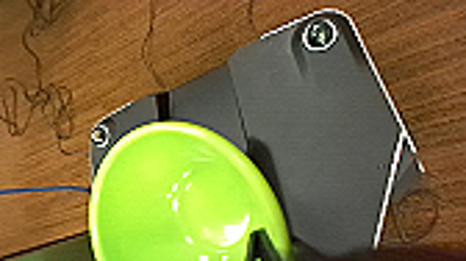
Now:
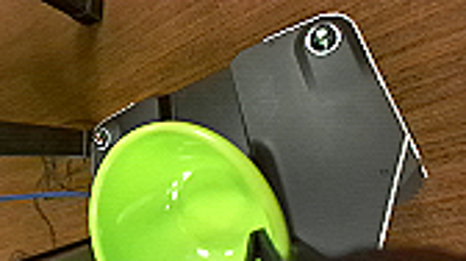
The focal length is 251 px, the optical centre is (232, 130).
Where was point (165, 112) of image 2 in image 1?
[163, 109]
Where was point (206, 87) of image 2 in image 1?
[204, 84]
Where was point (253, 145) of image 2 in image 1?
[251, 142]
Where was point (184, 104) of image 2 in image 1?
[182, 100]
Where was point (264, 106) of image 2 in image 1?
[262, 104]
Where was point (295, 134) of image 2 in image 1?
[292, 131]
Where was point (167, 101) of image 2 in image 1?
[166, 100]
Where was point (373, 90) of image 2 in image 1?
[369, 86]
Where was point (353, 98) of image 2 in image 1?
[350, 95]
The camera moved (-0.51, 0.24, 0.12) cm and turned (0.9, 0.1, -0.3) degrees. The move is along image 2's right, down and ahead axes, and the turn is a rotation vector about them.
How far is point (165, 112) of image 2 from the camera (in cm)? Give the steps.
Same point in image 1: (163, 109)
Lens distortion: small
Without the rotation = (163, 109) rotated by (-0.9, -0.1, 0.3) degrees = (163, 113)
Shift in x = 163 - 165 = -2 px, too small to triangulate
Estimated depth ~ 59.3 cm
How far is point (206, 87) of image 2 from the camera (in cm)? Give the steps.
Same point in image 1: (204, 84)
Lens distortion: small
Without the rotation = (204, 84) rotated by (-0.9, -0.1, 0.3) degrees = (204, 88)
Shift in x = 204 - 206 = -2 px, too small to triangulate
Estimated depth ~ 58.9 cm
